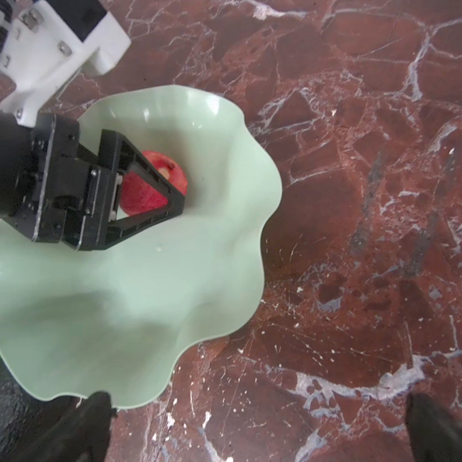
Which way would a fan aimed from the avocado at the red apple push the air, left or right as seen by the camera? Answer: right
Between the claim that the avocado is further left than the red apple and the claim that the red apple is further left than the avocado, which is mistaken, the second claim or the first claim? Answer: the second claim
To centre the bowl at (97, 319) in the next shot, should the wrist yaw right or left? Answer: left
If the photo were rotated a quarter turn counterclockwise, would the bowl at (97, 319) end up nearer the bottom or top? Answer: bottom
